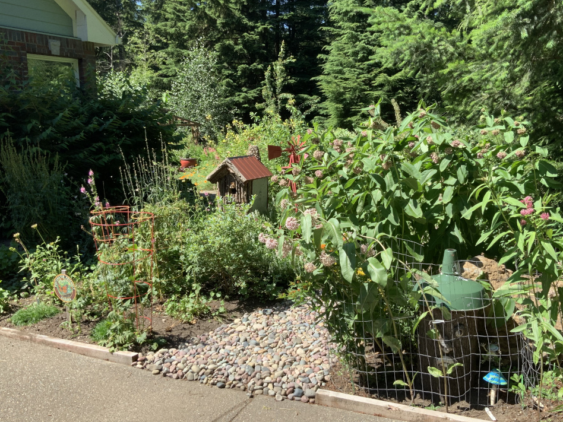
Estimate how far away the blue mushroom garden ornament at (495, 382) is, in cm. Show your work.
Endpoints: (486, 374), (494, 405)
True span ≈ 20.5 cm
Apparent span = √((494 − 486)² + (405 − 374)²) = 32 px
Focal length ≈ 490 px
Depth = focal length × true span ÷ apparent span = 490 × 20.5 ÷ 32 = 313.9 cm
